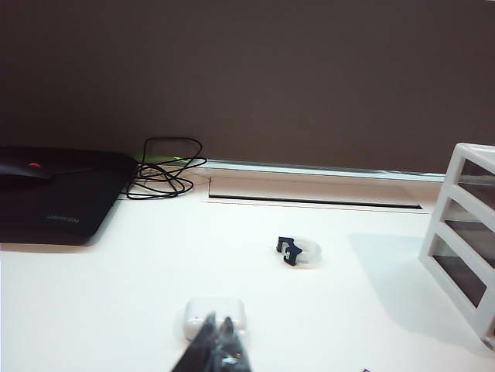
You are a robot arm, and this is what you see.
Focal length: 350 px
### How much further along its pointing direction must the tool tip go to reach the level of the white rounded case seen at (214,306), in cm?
Roughly 16.4 cm

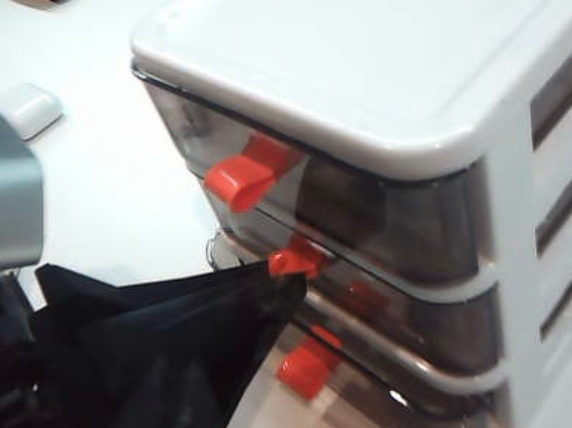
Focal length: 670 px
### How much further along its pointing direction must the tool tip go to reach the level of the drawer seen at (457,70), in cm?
Roughly 9.2 cm

